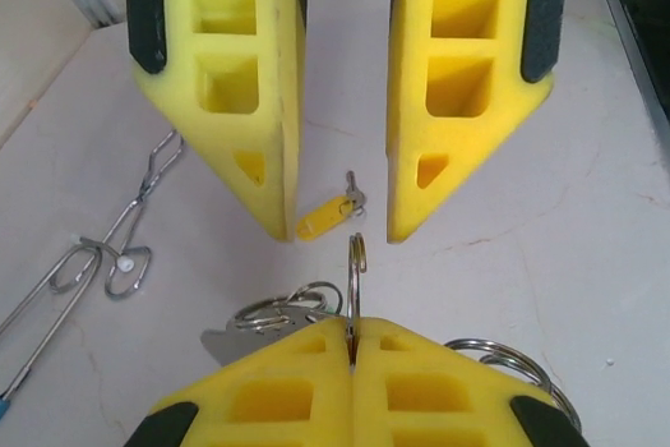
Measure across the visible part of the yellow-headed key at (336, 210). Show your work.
True size ≈ 5.3 cm
Endpoints: (307, 239), (358, 189)
Size in pixels = √((358 - 307)² + (239 - 189)²) = 71 px
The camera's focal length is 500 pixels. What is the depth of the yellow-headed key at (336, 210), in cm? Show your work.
Depth = focal length × true size / size in pixels = 500 × 5.3 / 71 = 37.3 cm
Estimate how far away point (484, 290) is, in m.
0.297
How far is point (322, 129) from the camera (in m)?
0.444
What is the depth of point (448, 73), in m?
0.085
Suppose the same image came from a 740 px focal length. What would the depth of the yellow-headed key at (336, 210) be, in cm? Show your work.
Depth = focal length × true size / size in pixels = 740 × 5.3 / 71 = 55.2 cm
